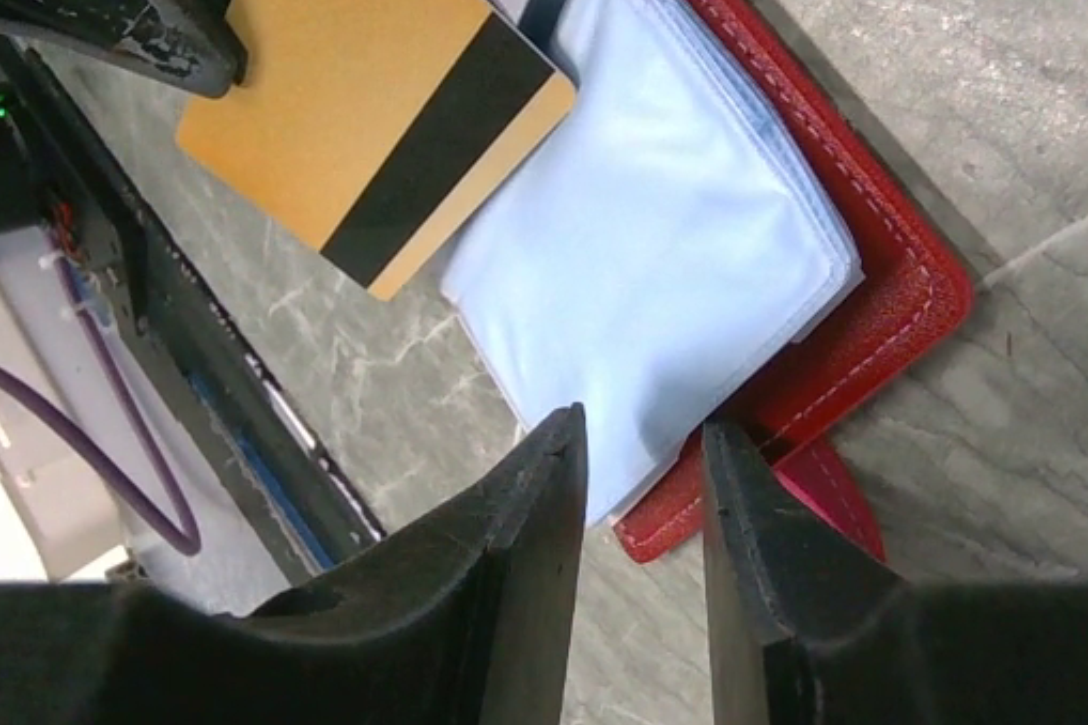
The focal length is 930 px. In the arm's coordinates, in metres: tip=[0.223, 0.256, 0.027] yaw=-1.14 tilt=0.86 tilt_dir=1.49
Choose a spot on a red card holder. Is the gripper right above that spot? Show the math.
Red card holder: pixel (907, 306)
Going straight down, the gripper lands at: (654, 422)
Offset right in the image ≈ 0.039 m
Offset up in the image ≈ 0.033 m
Image right, in the arm's axes = (cos(yaw), sin(yaw)) = (cos(-1.14), sin(-1.14)) = (0.418, -0.909)
Image up, in the arm's axes = (-sin(yaw), cos(yaw)) = (0.909, 0.418)
Move = offset right × image right + offset up × image up = 0.039 × (0.418, -0.909) + 0.033 × (0.909, 0.418) = (0.046, -0.022) m
Target = tip + move = (0.223, 0.256) + (0.046, -0.022) = (0.269, 0.234) m
Distance to move = √(0.046² + (-0.022)²) = 0.051 m
Lined up (within 0.02 m)? 0.051 ≥ 0.02, so no
